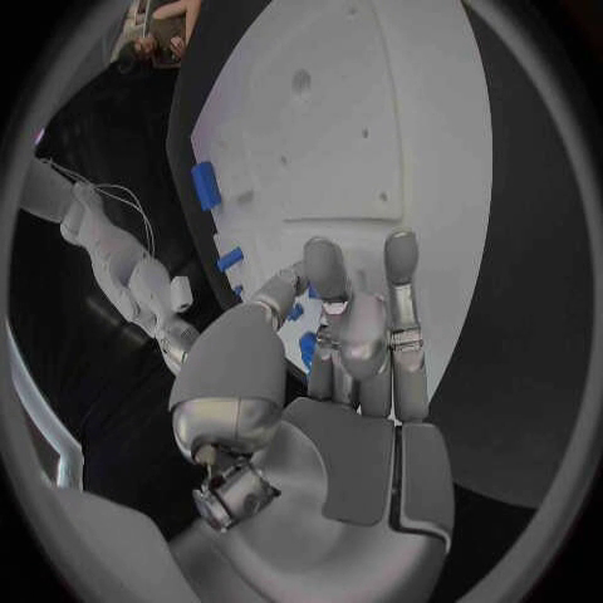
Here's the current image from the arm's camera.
From the viewpoint of this photo, point [273, 240] is 0.189 m away.
Along the optical axis, point [251, 207] is offset behind point [312, 189] by 0.076 m.
The camera is separated from point [369, 284] by 0.122 m.
The segment joining point [251, 207] and point [248, 189] has a length of 0.024 m.
The camera's distance to point [255, 155] is greater than its distance to point [450, 254] by 0.069 m.
A string stretched from point [312, 189] to point [255, 155] would measure 0.080 m.
